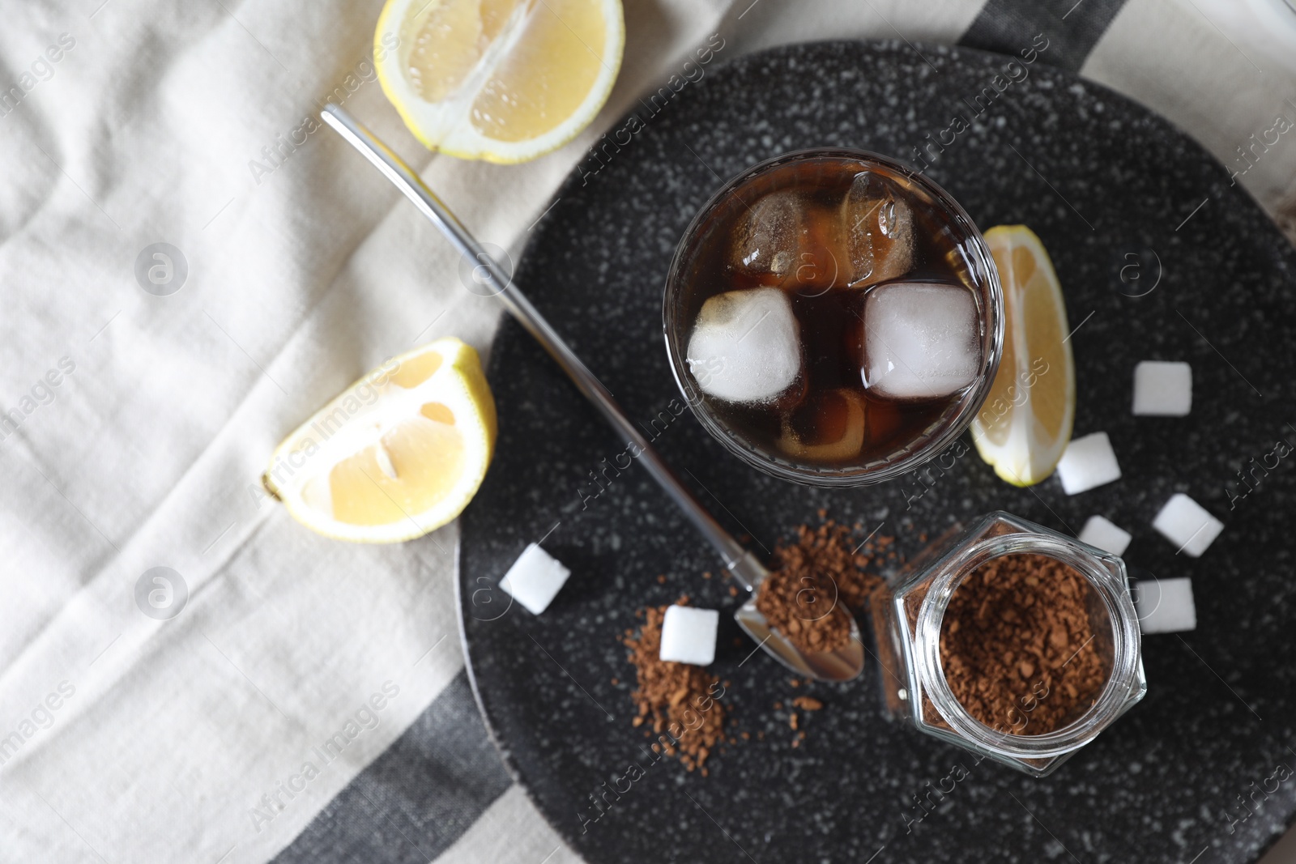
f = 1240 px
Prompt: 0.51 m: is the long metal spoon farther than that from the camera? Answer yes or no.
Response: no

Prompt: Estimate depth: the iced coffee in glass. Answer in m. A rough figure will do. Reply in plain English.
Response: From the look of it, the iced coffee in glass is 0.30 m from the camera.

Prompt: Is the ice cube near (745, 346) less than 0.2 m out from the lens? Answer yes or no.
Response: no

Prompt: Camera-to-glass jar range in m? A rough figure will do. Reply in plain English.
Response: The glass jar sits 0.30 m from the camera.

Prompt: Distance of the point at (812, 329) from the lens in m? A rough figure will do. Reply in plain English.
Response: The distance from the camera to the point at (812, 329) is 0.29 m.

